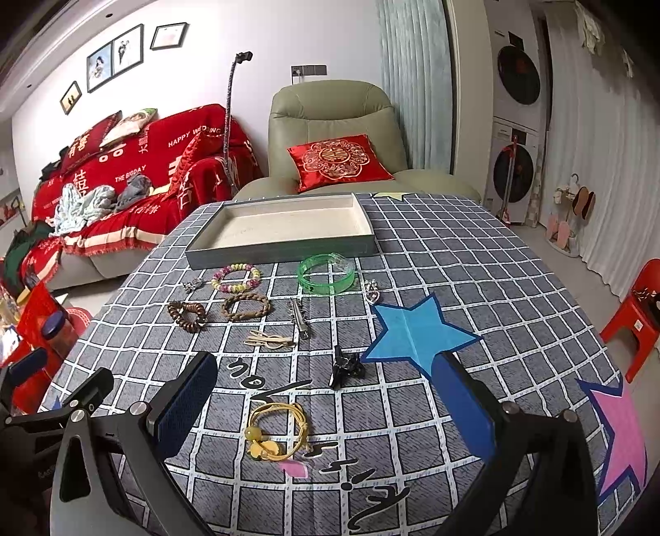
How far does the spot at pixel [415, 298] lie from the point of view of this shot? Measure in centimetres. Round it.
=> 29 cm
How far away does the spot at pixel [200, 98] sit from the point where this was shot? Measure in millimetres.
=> 1361 mm
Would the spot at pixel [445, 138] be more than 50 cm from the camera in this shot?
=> Yep
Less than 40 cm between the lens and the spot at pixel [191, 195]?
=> Nope
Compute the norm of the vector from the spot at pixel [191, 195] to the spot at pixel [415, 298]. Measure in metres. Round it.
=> 1.02 m
